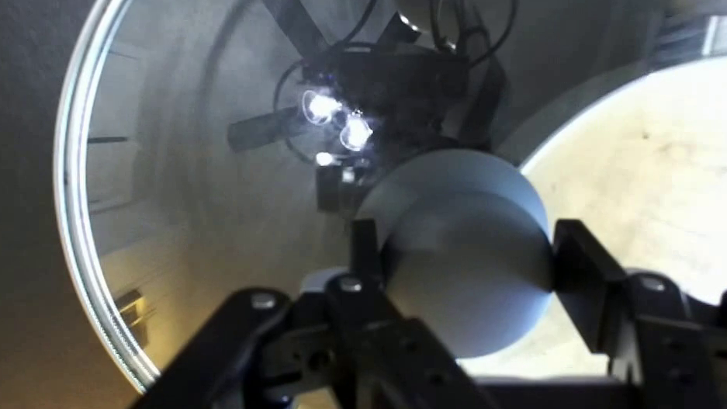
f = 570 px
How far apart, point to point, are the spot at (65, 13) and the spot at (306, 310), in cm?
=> 25.7 cm.
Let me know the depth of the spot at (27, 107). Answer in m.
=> 0.310 m.
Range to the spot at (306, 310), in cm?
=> 12.3 cm.
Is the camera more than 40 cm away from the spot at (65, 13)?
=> No.
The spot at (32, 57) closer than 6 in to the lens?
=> No.
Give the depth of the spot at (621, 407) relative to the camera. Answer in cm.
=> 9.1 cm.
